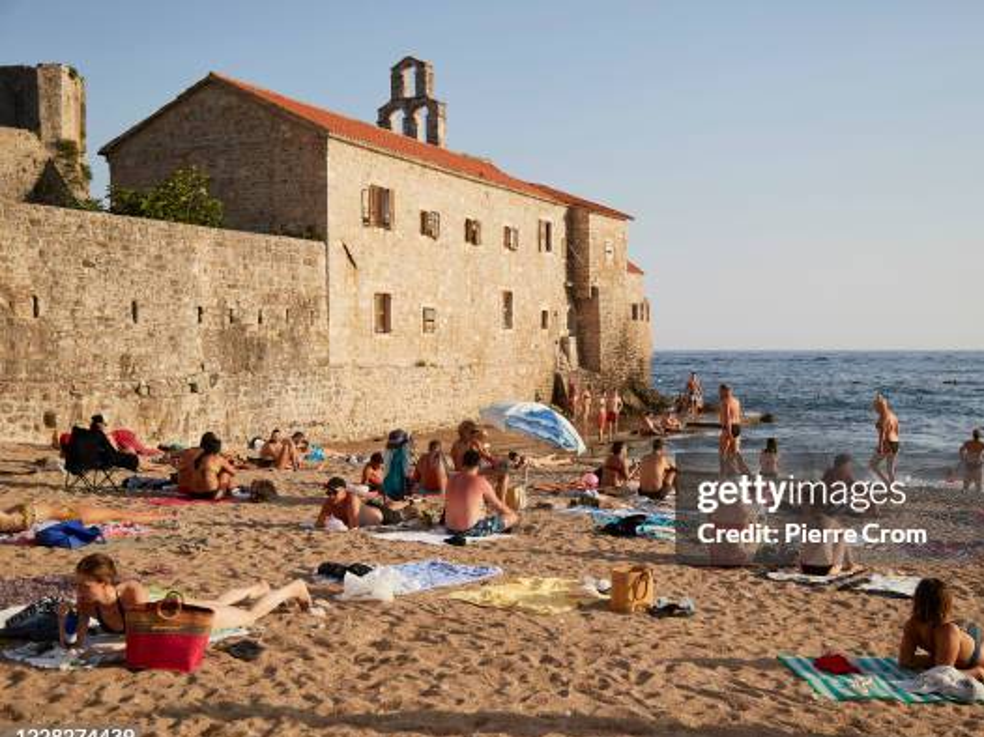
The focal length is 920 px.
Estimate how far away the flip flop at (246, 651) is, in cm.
641.0
